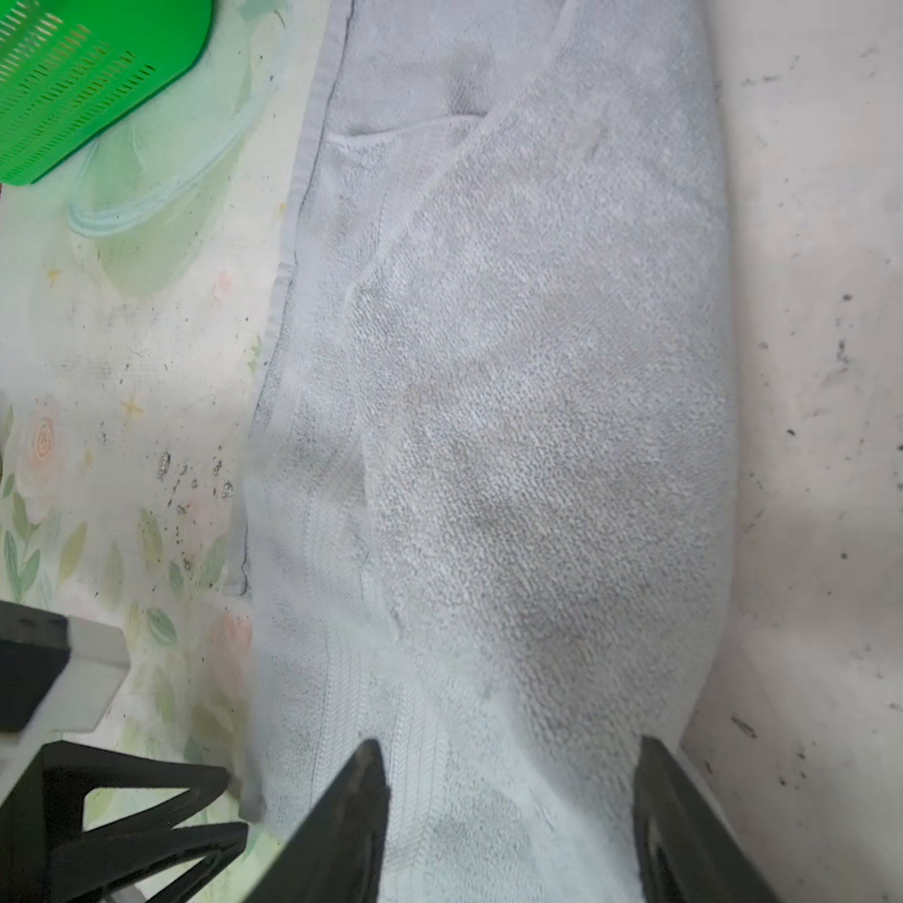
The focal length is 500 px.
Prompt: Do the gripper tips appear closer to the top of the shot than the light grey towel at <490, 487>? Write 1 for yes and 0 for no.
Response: 0

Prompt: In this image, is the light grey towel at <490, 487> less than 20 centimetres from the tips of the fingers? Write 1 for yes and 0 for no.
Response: 1

